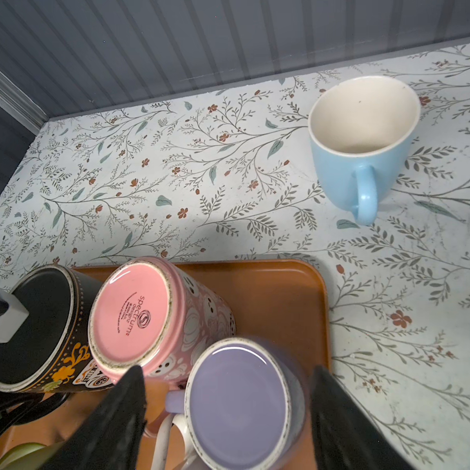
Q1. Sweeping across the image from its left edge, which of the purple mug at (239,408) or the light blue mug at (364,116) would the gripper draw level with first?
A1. the purple mug

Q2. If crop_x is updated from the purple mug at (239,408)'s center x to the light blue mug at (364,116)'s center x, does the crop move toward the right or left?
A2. right

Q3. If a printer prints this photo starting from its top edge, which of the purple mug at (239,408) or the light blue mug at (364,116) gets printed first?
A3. the light blue mug

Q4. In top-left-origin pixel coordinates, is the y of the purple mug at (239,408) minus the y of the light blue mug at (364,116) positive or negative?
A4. positive

